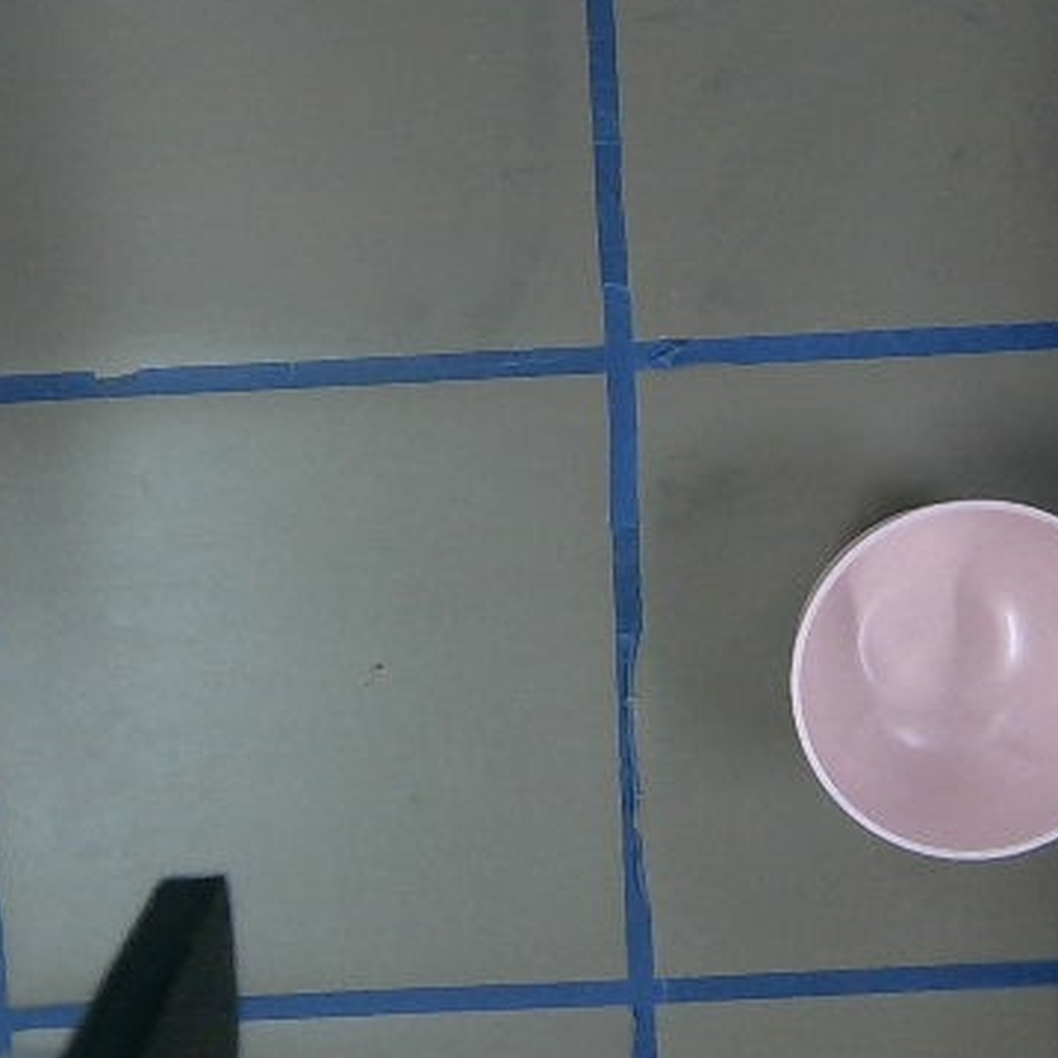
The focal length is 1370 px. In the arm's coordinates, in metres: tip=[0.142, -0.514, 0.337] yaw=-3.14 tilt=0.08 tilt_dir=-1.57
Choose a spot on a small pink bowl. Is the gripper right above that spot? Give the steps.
Small pink bowl: pixel (976, 640)
Spot straight below the gripper: (581, 547)
Offset right in the image ≈ 0.144 m
Offset up in the image ≈ -0.037 m
Image right, in the arm's axes = (cos(yaw), sin(yaw)) = (cos(-3.14), sin(-3.14)) = (-1.000, -0.002)
Image up, in the arm's axes = (-sin(yaw), cos(yaw)) = (0.002, -1.000)
Move = offset right · image right + offset up · image up = 0.144 · (-1.000, -0.002) + (-0.037) · (0.002, -1.000) = (-0.144, 0.037) m
New position = tip + move = (0.142, -0.514) + (-0.144, 0.037) = (-0.002, -0.477) m
Length of the move = √((-0.144)² + 0.037²) = 0.149 m
Lined up (within 0.02 m)? 0.149 ≥ 0.02, so no
